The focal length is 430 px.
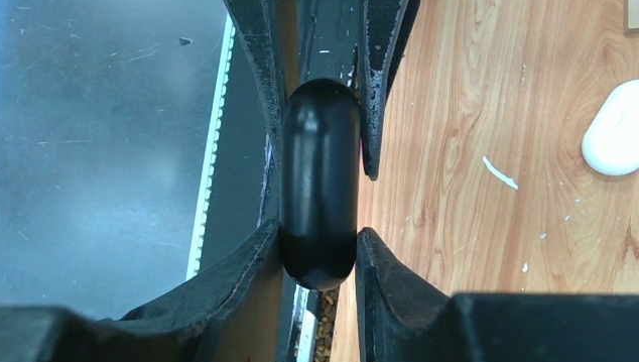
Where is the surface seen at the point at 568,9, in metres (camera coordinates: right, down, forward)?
(0.184, -0.126, 0.309)

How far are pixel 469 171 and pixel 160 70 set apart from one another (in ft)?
0.99

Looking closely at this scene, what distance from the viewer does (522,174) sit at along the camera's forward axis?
313 mm

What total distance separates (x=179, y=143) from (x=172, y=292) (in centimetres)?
34.2

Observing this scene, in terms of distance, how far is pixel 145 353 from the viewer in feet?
0.15

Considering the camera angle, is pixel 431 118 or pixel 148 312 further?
pixel 431 118

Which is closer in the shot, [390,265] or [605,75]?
[390,265]

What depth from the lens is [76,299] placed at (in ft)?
1.46

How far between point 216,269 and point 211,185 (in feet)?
1.00

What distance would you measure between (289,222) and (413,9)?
8.0 centimetres

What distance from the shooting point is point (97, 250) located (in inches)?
17.30

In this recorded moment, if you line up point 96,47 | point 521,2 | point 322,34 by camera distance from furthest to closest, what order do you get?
point 96,47 > point 322,34 > point 521,2

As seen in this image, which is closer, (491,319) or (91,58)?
(491,319)

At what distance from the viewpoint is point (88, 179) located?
0.45 metres

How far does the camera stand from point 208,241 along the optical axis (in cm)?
39.7

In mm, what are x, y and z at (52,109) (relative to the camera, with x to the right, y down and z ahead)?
(-284, -76, 469)

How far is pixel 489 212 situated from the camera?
320 mm

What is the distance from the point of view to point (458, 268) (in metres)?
0.33

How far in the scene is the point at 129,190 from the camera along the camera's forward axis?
1.410ft

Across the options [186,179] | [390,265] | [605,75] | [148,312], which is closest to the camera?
[148,312]

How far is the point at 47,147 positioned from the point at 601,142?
51.3 centimetres

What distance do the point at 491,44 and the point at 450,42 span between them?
3.1cm

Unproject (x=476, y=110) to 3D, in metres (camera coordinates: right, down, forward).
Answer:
(0.121, -0.054, 0.327)
